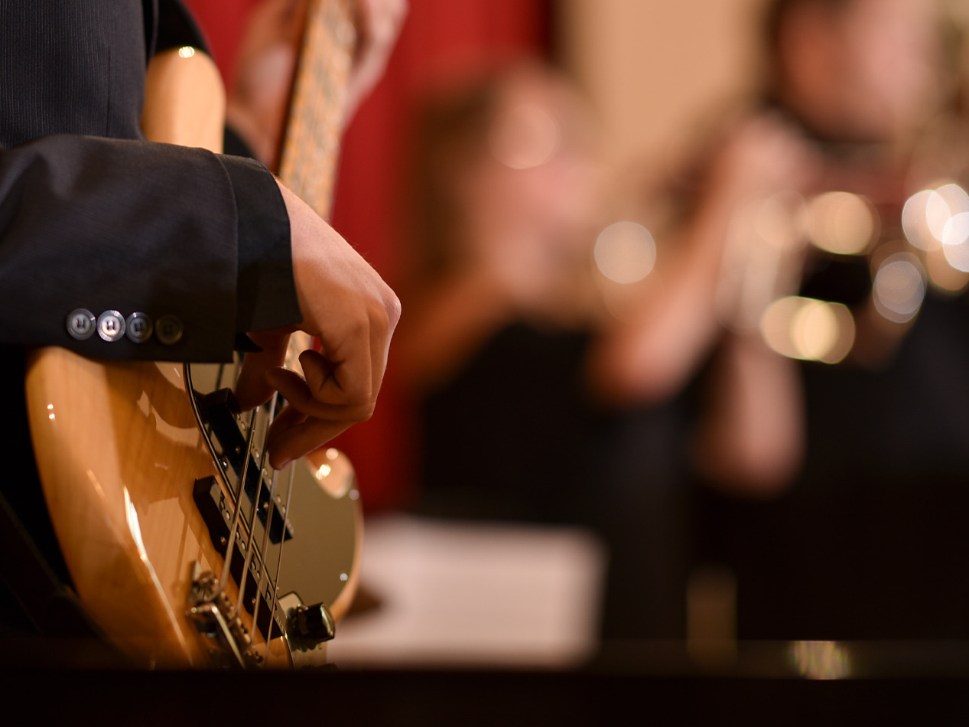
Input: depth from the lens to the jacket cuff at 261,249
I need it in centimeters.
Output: 84.2
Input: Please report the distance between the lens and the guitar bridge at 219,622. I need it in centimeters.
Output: 85.4
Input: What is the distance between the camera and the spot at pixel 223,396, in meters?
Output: 0.904
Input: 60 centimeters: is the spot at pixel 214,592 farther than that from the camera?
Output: Yep.
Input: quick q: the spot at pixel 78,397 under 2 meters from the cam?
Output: Yep.
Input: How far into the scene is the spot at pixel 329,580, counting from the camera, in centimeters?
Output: 96.2
